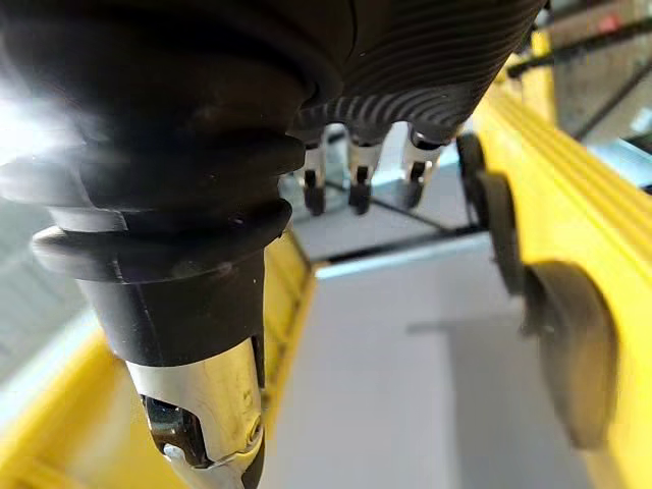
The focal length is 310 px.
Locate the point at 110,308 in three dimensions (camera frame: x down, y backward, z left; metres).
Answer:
(0.011, -0.066, 0.045)

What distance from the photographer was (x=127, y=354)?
7.3 cm

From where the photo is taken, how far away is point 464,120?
119 mm

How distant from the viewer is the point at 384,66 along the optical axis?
7.5cm

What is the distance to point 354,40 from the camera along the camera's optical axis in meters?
0.06

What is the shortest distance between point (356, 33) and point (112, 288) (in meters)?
0.07

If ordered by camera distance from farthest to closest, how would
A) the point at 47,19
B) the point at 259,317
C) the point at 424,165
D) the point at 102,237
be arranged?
the point at 424,165 > the point at 259,317 > the point at 102,237 > the point at 47,19

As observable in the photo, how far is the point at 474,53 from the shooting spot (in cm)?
7.5

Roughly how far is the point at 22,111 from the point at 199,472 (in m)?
0.10

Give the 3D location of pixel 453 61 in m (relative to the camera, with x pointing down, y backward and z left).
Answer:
(-0.049, -0.077, -0.034)

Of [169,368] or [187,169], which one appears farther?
[169,368]

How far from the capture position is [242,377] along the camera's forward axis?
83 mm

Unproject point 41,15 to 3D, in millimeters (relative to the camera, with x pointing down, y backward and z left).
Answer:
(-31, -38, 36)

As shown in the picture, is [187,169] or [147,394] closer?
[187,169]

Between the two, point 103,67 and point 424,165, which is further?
point 424,165

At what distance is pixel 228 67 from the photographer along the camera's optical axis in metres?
0.05

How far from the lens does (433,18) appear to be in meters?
0.06

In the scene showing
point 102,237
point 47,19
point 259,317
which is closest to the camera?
point 47,19

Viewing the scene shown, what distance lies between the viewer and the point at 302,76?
0.201 feet

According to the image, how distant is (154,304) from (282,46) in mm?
56

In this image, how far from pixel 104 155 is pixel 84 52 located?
1.4 cm

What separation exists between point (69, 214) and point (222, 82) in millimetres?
38

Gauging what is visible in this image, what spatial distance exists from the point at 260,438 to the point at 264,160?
0.09 m
